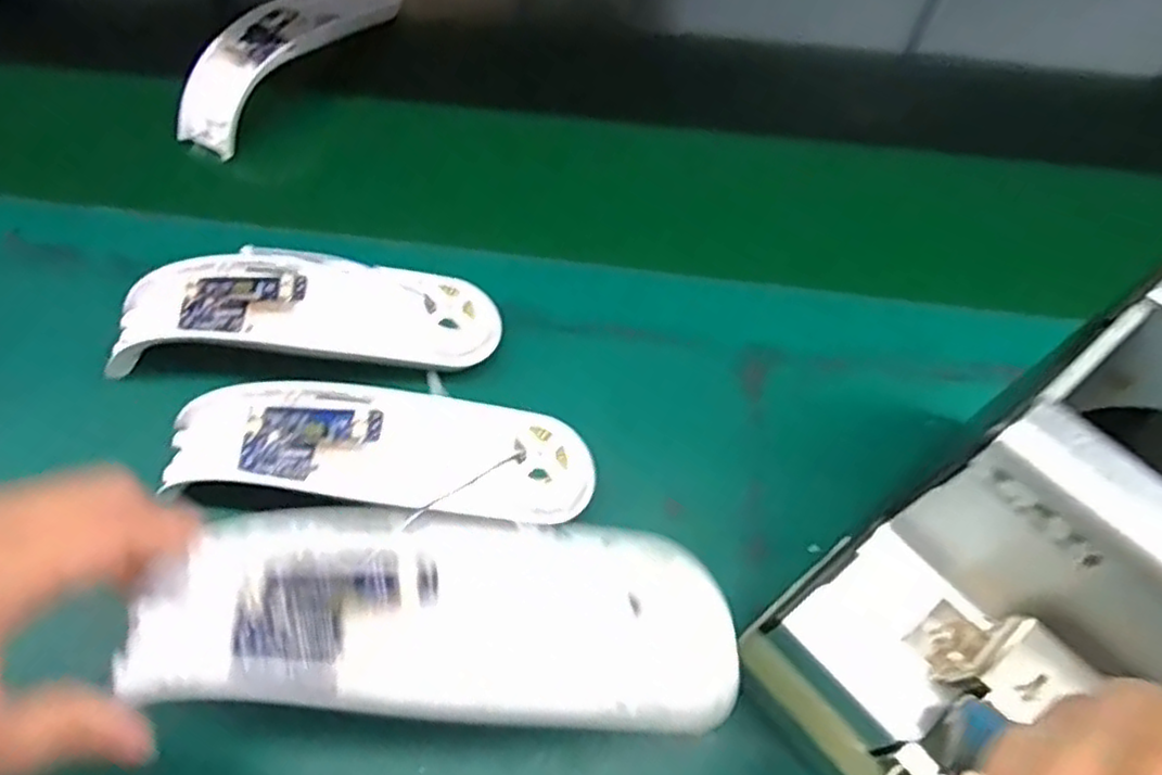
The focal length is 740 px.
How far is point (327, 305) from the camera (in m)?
0.35
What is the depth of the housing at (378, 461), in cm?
32.7
